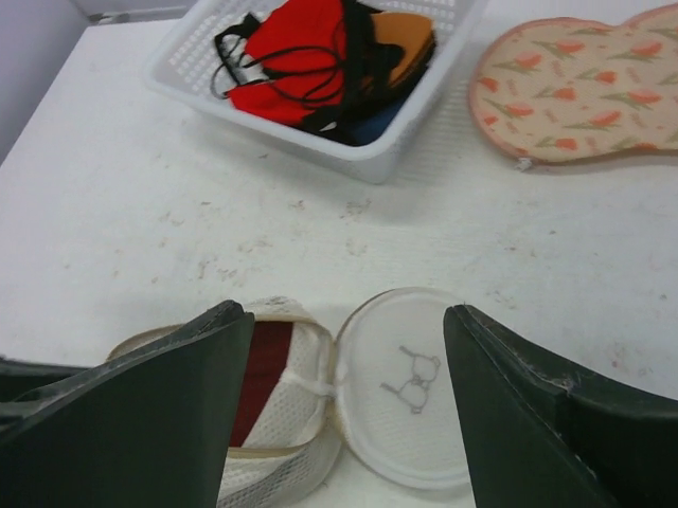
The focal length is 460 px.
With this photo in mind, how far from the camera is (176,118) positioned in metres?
0.66

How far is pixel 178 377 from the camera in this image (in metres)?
0.09

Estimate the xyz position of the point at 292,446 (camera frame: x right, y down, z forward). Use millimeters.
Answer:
(-32, 134, 321)

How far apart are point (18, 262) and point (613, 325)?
69.5 cm

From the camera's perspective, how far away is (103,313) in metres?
0.53

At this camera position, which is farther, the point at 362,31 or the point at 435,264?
the point at 362,31

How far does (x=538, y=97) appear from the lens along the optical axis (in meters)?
0.48

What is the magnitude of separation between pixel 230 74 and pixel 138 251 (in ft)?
0.81

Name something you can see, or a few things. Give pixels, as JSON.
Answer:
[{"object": "basket", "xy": [390, 148]}]

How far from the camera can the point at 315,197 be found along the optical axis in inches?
20.83

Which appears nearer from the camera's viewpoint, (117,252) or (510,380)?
(510,380)

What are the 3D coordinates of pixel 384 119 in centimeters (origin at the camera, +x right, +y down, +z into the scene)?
(4.8, -14.2, 48.3)

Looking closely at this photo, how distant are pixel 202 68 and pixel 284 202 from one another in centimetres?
21.7

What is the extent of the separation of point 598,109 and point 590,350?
0.24 metres

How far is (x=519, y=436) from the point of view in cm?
8.3

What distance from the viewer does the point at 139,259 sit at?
1.827 ft

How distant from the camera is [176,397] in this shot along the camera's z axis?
0.292 feet

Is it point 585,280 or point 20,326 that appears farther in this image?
point 20,326
